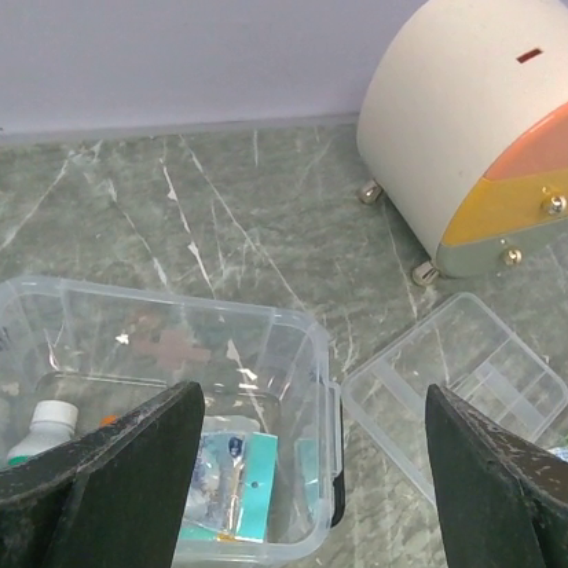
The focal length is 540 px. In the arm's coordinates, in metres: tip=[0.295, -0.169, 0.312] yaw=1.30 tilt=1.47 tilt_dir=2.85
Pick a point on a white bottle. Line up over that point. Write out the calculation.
White bottle: at (52, 425)
Where the gripper would land: (246, 547)
Error right in the image ≈ -0.135 m
Error up in the image ≈ 0.088 m
Image right, in the arm's axes = (cos(yaw), sin(yaw)) = (cos(1.30), sin(1.30)) = (0.267, 0.964)
Image up, in the arm's axes = (-sin(yaw), cos(yaw)) = (-0.964, 0.267)
Move = error right · image right + error up · image up = -0.135 · (0.267, 0.964) + 0.088 · (-0.964, 0.267) = (-0.121, -0.107) m
New position = tip + move = (0.295, -0.169) + (-0.121, -0.107) = (0.174, -0.276) m
Length of the move = √((-0.121)² + (-0.107)²) = 0.162 m
Lined up already (within 0.02 m)? 0.162 ≥ 0.02, so no
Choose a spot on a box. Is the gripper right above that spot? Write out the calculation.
Box: at (95, 347)
Where the gripper would land: (246, 547)
Error right in the image ≈ -0.121 m
Error up in the image ≈ 0.150 m
Image right, in the arm's axes = (cos(yaw), sin(yaw)) = (cos(1.30), sin(1.30)) = (0.267, 0.964)
Image up, in the arm's axes = (-sin(yaw), cos(yaw)) = (-0.964, 0.267)
Move = error right · image right + error up · image up = -0.121 · (0.267, 0.964) + 0.150 · (-0.964, 0.267) = (-0.177, -0.077) m
New position = tip + move = (0.295, -0.169) + (-0.177, -0.077) = (0.118, -0.246) m
Length of the move = √((-0.177)² + (-0.077)²) = 0.193 m
Lined up (within 0.02 m)? 0.193 ≥ 0.02, so no
